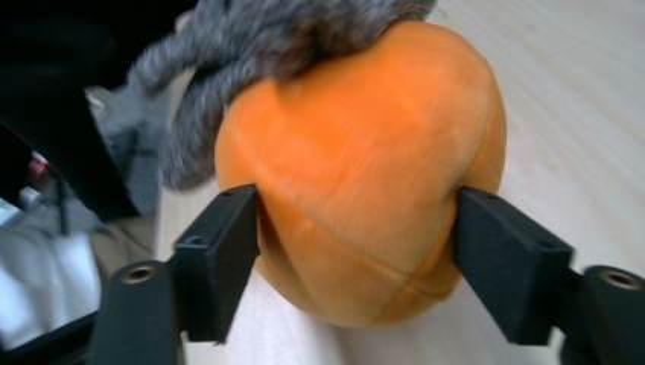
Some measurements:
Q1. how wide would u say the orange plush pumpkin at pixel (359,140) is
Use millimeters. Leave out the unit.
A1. 79

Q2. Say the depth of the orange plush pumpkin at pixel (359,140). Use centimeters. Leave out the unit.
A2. 8.3

